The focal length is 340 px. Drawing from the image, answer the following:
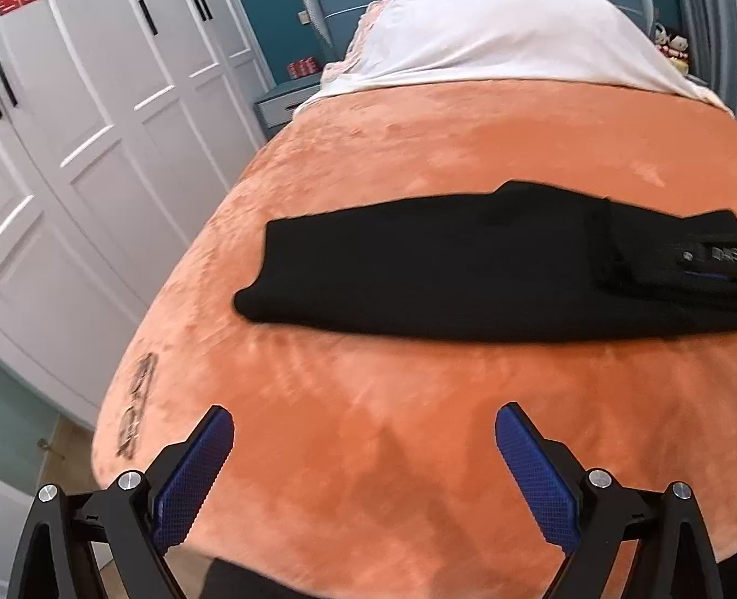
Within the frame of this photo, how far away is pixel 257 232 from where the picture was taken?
0.479 m

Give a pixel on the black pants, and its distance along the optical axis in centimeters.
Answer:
(472,272), 31.0 centimeters

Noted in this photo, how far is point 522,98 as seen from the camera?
0.669 m

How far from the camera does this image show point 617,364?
0.712 ft

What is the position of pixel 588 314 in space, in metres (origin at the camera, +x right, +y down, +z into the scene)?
(0.192, 0.011, 0.248)

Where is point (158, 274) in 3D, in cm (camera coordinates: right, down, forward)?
(-74.7, -9.7, 103.4)

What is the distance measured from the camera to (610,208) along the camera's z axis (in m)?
0.320

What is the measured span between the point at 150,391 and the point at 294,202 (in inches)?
13.80

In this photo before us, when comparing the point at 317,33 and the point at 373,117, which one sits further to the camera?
the point at 317,33

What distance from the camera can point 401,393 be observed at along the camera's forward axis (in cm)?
25.6

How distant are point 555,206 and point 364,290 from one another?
242mm

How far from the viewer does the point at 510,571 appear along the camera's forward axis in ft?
0.492

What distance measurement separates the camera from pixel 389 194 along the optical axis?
463 millimetres

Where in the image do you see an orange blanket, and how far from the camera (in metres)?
(417, 441), 0.225 metres

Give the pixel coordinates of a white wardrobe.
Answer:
[64,131]

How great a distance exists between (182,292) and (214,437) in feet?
1.302

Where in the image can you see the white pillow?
[499,33]

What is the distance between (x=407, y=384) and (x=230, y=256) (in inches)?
12.75

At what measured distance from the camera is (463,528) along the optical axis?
0.579ft

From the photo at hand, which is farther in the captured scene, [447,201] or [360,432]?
[447,201]
